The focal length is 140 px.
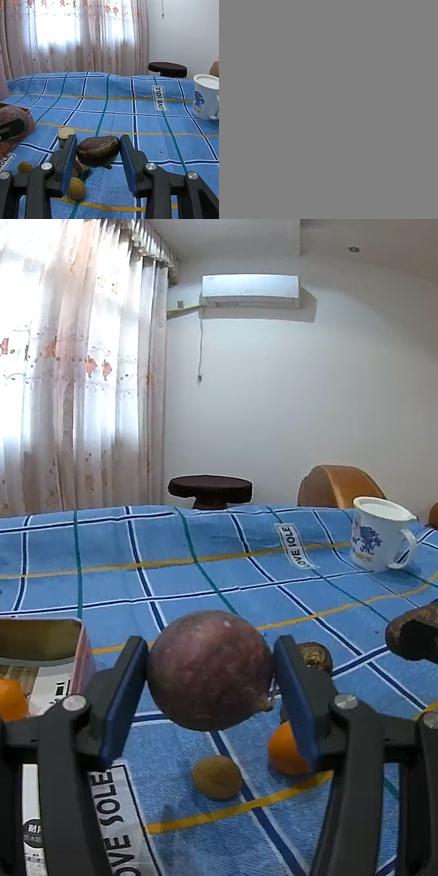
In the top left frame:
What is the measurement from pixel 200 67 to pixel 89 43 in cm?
179.6

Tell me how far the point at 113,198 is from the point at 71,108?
0.896 ft

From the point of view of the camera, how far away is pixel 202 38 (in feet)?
5.677

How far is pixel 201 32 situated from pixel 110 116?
2344 mm

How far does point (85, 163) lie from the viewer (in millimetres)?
107

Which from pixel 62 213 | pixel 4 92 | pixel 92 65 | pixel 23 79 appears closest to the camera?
pixel 62 213

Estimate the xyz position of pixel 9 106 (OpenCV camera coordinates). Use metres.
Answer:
(-0.121, -0.001, 0.146)

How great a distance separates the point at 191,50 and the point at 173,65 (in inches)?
18.68

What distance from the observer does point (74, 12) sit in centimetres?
119.4

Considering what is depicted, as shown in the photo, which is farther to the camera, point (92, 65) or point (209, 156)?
point (92, 65)

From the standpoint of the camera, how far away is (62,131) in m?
0.246

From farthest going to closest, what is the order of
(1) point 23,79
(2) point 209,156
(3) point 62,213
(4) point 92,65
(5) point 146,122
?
(4) point 92,65, (1) point 23,79, (5) point 146,122, (2) point 209,156, (3) point 62,213

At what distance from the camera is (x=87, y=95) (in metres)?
0.438

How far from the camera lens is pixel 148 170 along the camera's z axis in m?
0.073

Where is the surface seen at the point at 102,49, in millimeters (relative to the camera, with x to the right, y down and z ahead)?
(-72, -705, 1600)

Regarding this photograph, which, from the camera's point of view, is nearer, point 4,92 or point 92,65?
point 4,92

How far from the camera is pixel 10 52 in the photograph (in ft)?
2.873

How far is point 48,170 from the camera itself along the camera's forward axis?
0.229ft

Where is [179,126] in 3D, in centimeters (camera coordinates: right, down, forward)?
(16.0, 3.9, 29.7)

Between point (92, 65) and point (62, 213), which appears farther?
point (92, 65)

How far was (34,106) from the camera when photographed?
0.396 meters

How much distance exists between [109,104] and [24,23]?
1088mm

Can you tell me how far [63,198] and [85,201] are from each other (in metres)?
0.028
